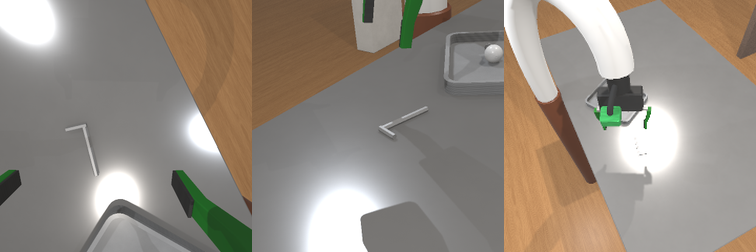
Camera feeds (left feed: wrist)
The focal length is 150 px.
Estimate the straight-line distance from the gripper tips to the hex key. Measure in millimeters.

101 mm

